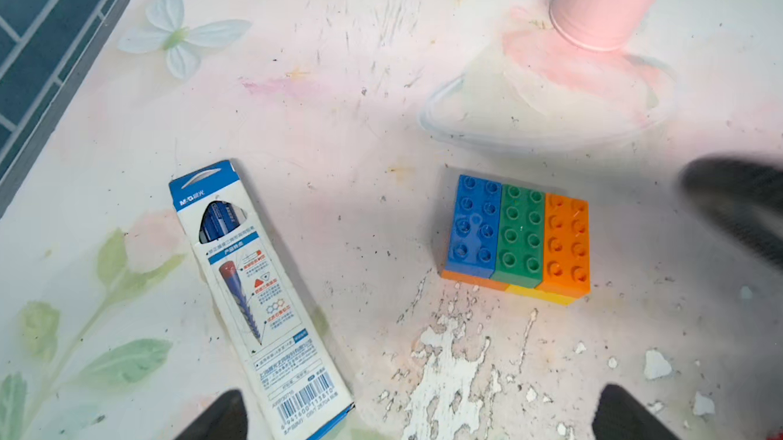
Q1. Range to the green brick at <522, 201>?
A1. ~28.8 cm.

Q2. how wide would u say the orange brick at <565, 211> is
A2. ~3.2 cm.

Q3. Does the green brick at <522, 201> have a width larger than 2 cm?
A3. Yes.

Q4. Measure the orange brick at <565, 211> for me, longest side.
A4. ~6.4 cm.

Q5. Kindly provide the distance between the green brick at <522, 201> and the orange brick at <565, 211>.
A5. ~3.1 cm.

